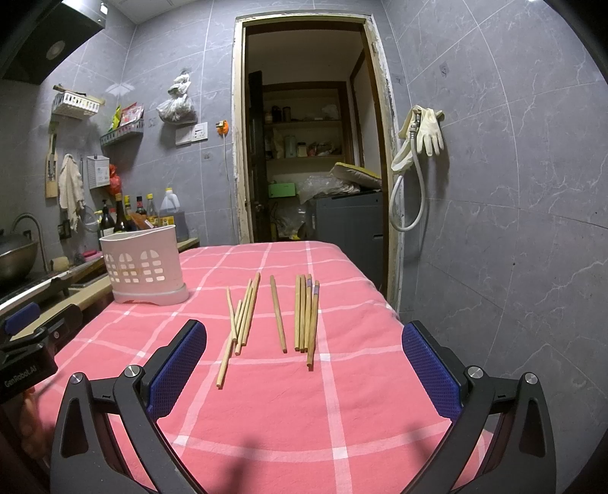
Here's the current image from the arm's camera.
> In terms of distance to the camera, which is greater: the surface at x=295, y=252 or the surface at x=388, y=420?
The surface at x=295, y=252.
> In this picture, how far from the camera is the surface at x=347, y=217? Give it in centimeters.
About 141.0 centimeters.
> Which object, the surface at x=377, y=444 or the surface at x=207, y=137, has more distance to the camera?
The surface at x=207, y=137.
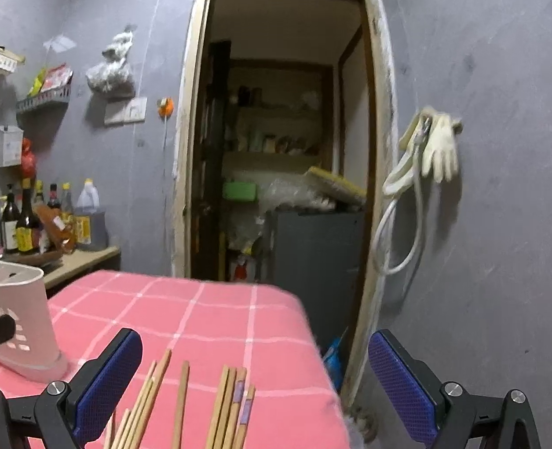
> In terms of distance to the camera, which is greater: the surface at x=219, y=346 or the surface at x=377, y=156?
The surface at x=377, y=156.
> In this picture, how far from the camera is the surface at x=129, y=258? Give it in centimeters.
About 88.4 centimeters.
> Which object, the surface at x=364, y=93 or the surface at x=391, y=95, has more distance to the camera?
The surface at x=364, y=93.
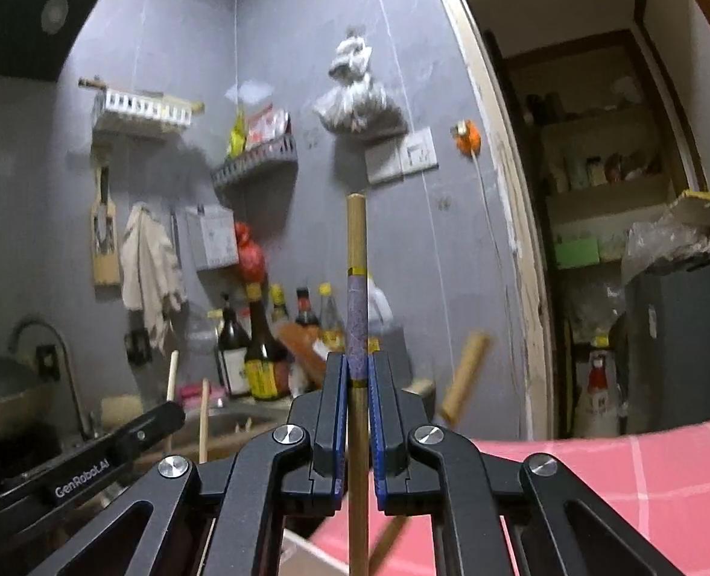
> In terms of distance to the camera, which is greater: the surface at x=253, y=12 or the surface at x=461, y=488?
The surface at x=253, y=12.
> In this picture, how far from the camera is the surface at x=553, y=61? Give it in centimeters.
About 159.7 centimeters.
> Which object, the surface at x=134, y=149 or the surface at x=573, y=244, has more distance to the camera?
The surface at x=573, y=244.
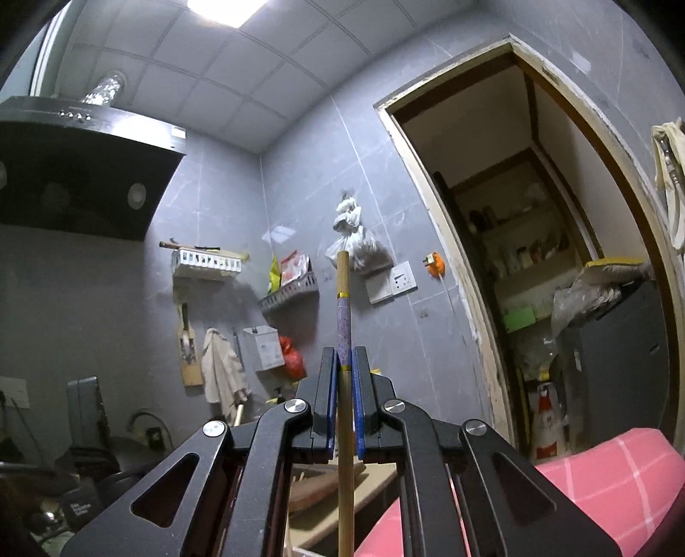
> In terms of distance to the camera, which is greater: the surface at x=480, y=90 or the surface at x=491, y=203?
The surface at x=491, y=203.
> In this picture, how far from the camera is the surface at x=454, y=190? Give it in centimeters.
About 195.3 centimeters.
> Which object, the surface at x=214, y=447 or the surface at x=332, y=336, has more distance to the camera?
The surface at x=332, y=336.
